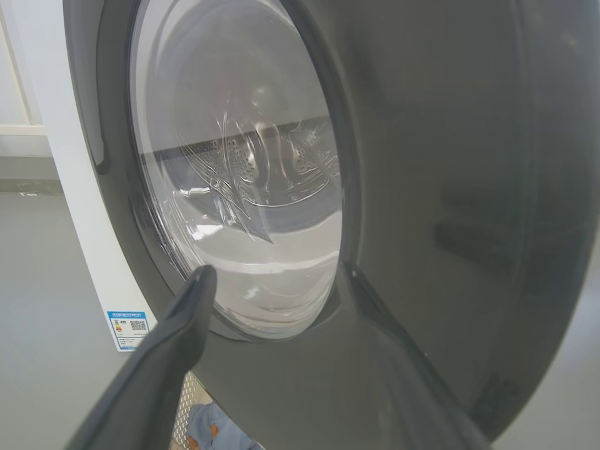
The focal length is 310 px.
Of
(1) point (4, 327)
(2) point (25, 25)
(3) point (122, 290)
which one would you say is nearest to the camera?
(2) point (25, 25)

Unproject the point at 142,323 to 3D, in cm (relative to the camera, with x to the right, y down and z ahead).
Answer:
(-28.4, 17.8, 54.7)

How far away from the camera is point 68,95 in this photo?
1.133 ft

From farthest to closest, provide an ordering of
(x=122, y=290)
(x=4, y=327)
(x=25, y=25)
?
(x=4, y=327) > (x=122, y=290) > (x=25, y=25)

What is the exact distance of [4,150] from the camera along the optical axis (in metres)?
1.20

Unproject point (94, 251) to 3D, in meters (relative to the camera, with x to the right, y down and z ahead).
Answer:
(-0.318, 0.042, 0.462)

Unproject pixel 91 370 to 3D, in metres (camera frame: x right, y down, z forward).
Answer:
(-0.393, 0.275, 0.562)

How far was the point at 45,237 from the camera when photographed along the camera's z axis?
35.38 inches

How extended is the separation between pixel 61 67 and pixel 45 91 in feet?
0.12

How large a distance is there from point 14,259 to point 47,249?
0.08 meters

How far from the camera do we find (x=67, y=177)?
1.299 ft

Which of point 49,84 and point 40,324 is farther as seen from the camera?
point 40,324

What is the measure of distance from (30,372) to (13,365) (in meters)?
0.04

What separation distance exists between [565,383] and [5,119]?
1861 mm

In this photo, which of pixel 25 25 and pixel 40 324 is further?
pixel 40 324

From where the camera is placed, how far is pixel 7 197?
109.3cm

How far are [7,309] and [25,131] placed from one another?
0.80 m

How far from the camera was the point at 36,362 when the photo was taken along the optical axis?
56.0 cm

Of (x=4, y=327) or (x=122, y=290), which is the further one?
(x=4, y=327)

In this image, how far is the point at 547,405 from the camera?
1.990 ft

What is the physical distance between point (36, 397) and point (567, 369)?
41.63 inches

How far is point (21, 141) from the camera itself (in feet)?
3.89

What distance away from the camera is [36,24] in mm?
305
